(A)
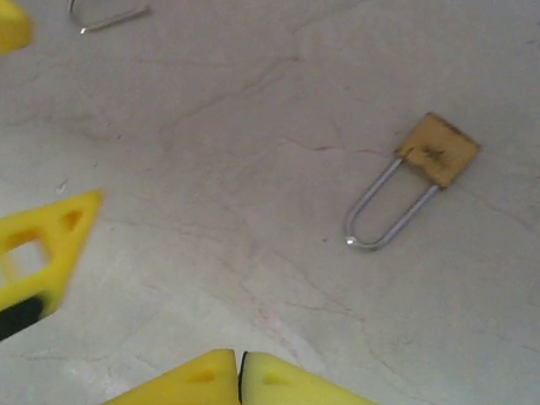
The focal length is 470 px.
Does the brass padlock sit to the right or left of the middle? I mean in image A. Right
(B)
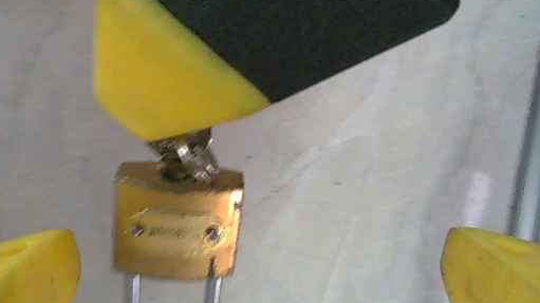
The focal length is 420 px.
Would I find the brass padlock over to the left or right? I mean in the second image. Left
